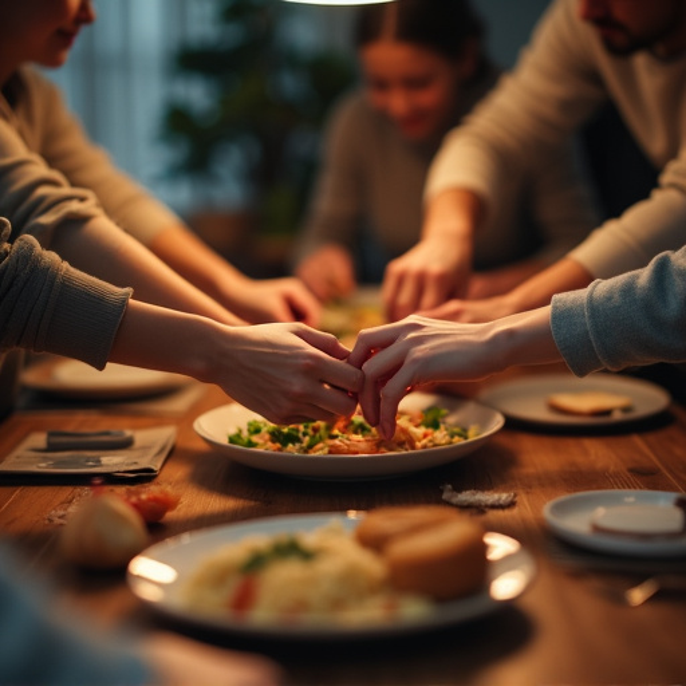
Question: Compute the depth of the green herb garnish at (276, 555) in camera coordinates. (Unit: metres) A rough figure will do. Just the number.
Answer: 0.91

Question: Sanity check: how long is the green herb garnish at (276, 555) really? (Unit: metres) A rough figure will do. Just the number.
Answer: 0.05

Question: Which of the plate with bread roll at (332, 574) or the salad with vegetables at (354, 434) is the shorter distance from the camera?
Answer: plate with bread roll

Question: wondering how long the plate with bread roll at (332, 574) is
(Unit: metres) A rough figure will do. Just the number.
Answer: 0.25

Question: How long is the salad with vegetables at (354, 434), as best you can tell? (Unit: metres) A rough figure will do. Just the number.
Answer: 0.22

